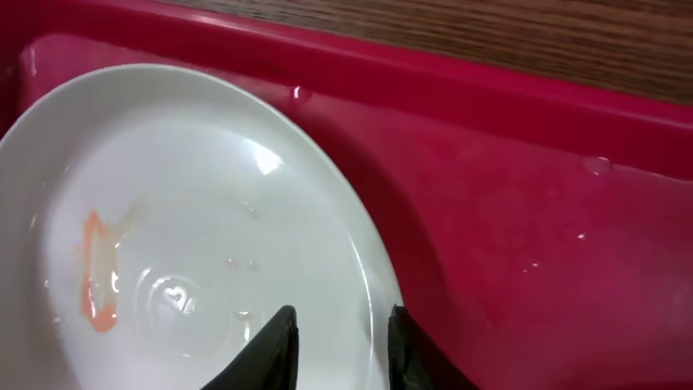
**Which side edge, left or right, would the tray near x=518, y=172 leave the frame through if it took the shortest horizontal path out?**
Right

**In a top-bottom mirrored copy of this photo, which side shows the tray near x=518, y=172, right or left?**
Right

